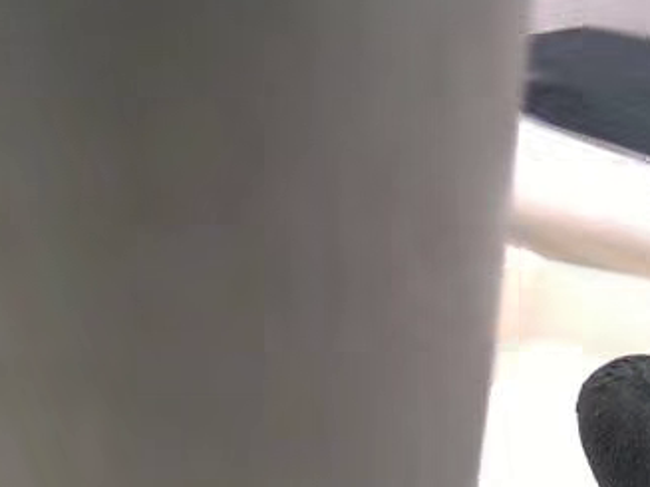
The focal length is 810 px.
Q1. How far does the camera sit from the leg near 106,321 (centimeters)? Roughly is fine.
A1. 4 centimeters

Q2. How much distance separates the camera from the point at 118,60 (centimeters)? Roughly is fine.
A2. 4 centimeters

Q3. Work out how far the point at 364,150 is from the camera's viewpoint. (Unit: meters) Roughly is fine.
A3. 0.04 meters

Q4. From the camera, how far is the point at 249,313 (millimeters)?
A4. 45 millimeters

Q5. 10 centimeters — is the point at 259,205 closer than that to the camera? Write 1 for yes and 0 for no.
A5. 1

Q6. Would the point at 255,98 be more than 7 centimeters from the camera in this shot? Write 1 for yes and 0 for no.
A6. 0

